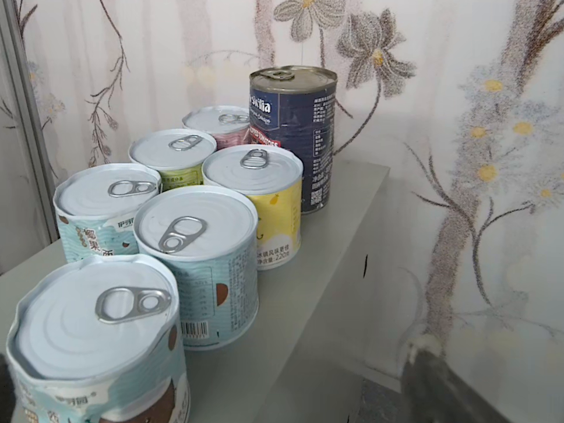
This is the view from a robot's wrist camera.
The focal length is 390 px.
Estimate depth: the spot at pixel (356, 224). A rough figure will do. Roughly 35 centimeters.
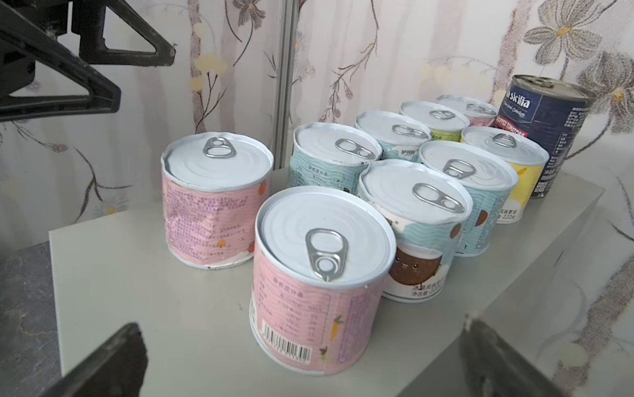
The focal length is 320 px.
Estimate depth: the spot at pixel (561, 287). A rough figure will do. Roughly 58 centimeters.
